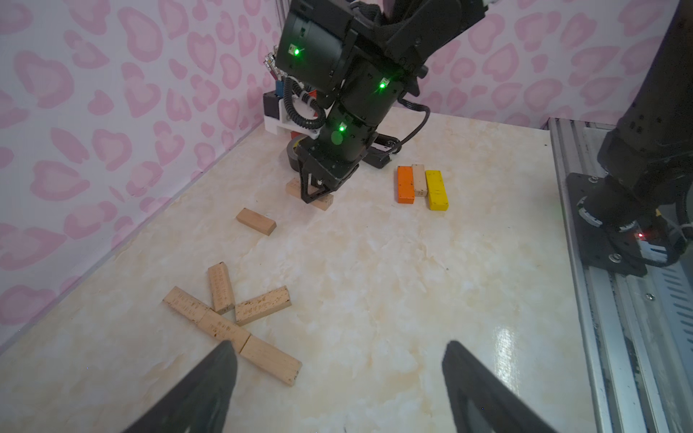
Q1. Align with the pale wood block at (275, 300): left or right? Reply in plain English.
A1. Easy: left.

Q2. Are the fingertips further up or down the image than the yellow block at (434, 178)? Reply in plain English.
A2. The fingertips are further down in the image.

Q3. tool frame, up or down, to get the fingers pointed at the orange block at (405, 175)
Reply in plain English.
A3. To aim directly at the orange block at (405, 175), the end effector must shift, in its own frame, down.

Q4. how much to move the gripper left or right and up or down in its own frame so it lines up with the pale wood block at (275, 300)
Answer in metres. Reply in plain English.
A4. The gripper should go 0.090 m to the left and 0.168 m down.

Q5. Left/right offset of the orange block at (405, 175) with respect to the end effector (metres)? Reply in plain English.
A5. 0.131 m to the right, roughly.

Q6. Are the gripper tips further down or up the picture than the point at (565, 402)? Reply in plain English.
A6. The gripper tips are further up in the picture.

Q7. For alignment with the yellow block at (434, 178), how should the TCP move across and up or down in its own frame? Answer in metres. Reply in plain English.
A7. The alignment correction needed for the yellow block at (434, 178) in the tool frame is 0.185 m to the right and 0.065 m down.

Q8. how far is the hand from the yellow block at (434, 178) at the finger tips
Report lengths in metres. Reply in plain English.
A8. 0.435 m in a straight line.

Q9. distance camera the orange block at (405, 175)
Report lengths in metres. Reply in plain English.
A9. Maybe 0.481 m.

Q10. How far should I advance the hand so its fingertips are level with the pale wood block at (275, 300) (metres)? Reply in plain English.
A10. Roughly 0.194 m ahead of the tips.

